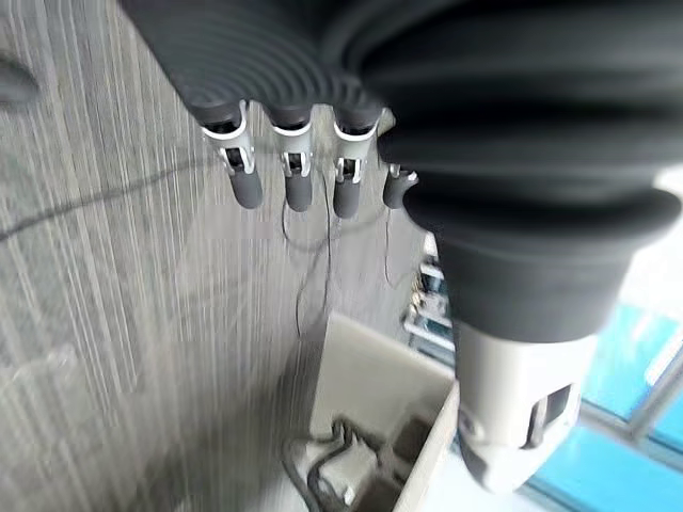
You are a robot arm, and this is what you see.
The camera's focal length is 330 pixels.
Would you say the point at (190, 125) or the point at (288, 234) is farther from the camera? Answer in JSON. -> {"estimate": "point at (288, 234)"}
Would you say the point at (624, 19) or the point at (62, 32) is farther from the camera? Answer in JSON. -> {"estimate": "point at (62, 32)"}
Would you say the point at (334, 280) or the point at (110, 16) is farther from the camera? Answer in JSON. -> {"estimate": "point at (334, 280)"}
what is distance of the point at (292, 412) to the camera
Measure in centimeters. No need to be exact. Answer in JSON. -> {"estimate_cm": 156}
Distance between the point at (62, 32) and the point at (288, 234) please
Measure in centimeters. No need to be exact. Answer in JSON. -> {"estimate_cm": 63}
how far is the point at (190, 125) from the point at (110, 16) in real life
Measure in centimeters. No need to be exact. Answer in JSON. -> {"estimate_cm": 20}
